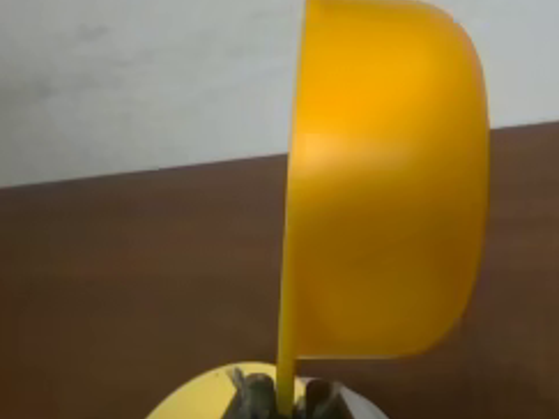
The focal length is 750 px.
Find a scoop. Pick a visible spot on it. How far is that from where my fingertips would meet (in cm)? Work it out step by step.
Where the fingertips would meet: pixel (298, 415), depth ≈ 9.5 cm
Scoop: pixel (389, 127), depth ≈ 9.4 cm
Ahead = object depth - fingertip depth = 9.4 - 9.5 = -0.1 cm
Right of the fingertips ≈ 1.2 cm
Down from the fingertips ≈ -3.7 cm
Straight-line distance = sqrt(ahead^2 + right^2 + down^2) = sqrt((-0.1)^2 + 1.2^2 + (-3.7)^2) = 3.9 cm
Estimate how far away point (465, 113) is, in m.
0.10
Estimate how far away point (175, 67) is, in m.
0.70
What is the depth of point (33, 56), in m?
0.77
